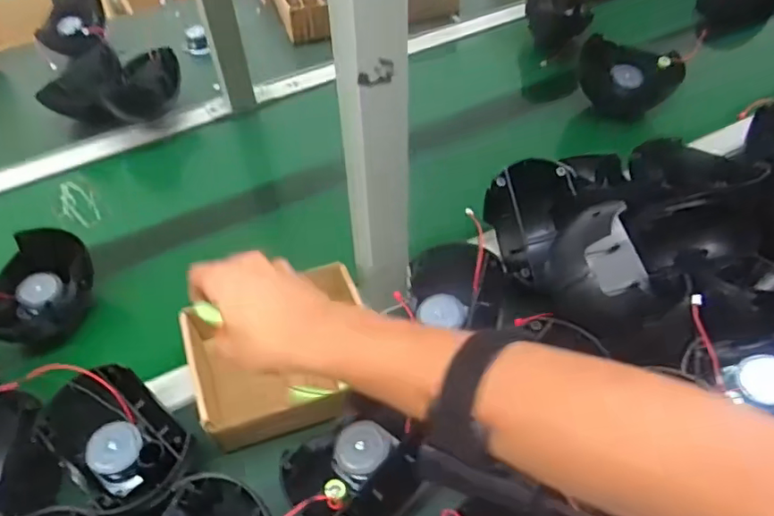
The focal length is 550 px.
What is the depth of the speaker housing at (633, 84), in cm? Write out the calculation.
Edges: (578, 75), (685, 75)
Physical size ≈ 14.6 cm
Size in pixels = 685 − 578 = 107 px
Distance = focal length × physical size ÷ size in pixels = 550 × 14.6 ÷ 107 = 75.0 cm
